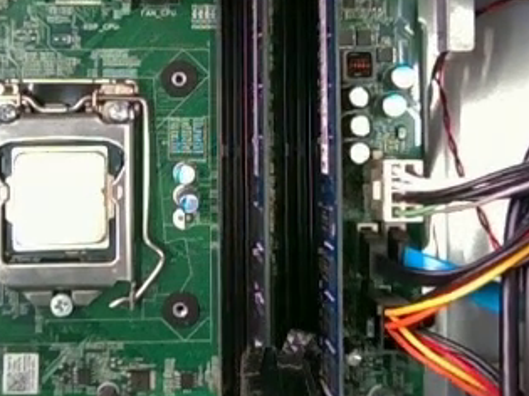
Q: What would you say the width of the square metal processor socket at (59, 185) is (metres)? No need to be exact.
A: It measures about 0.03m.
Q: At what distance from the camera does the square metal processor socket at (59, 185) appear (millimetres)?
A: I'd say 209mm.
